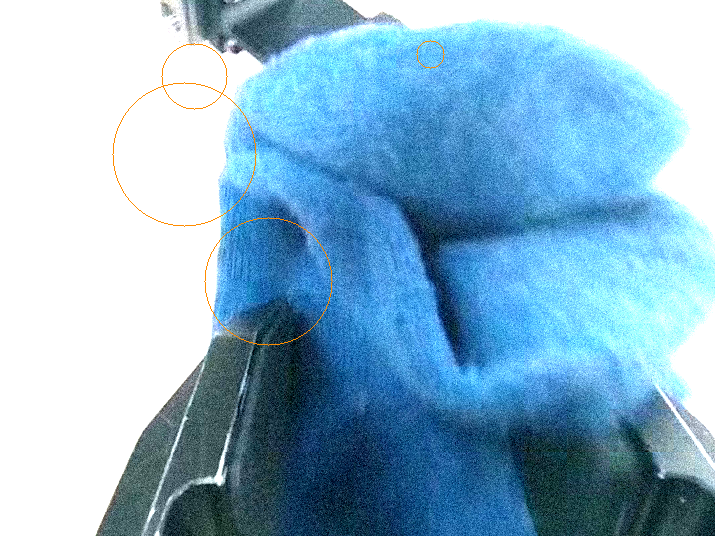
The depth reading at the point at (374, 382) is eight centimetres.
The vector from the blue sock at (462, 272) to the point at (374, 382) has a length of two centimetres.
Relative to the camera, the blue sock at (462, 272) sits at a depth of seven centimetres.
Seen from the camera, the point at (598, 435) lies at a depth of six centimetres.
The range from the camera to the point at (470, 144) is seven centimetres.
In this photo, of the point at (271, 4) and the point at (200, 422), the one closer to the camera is the point at (200, 422).
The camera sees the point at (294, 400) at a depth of nine centimetres.
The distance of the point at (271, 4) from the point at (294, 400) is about nine centimetres.
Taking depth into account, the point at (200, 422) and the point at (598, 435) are five centimetres apart.
